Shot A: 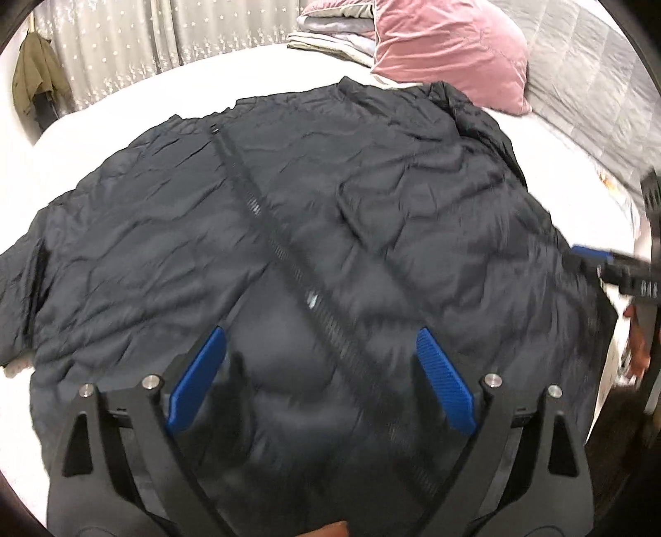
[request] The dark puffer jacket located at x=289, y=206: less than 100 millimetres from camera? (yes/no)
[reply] No.
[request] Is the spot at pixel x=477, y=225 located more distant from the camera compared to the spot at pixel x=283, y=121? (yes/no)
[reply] No.
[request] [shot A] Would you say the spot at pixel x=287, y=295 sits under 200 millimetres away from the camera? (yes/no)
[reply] Yes.
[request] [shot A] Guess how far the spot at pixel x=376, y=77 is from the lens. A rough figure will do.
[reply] Maybe 456 millimetres.
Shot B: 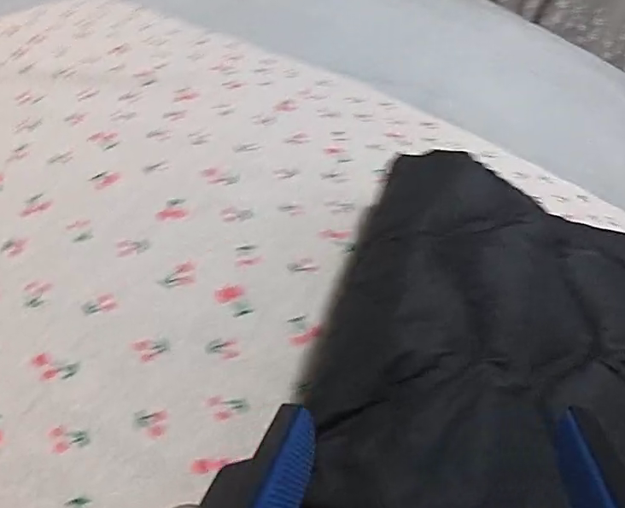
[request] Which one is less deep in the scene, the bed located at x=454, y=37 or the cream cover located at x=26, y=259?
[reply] Going with the cream cover.
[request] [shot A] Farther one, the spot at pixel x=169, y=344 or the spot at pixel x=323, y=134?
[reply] The spot at pixel x=323, y=134 is further away.
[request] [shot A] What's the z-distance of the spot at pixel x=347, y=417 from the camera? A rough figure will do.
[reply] 112 millimetres, roughly.
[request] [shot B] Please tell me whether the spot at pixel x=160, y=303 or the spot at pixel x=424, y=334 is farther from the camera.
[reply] Probably the spot at pixel x=160, y=303.
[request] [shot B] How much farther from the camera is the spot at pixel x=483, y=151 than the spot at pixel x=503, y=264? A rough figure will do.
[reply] Roughly 180 millimetres farther from the camera.
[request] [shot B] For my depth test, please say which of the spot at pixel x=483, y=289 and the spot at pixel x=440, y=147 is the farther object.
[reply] The spot at pixel x=440, y=147 is the farther one.
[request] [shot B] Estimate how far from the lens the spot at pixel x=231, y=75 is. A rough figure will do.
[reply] Around 369 millimetres.
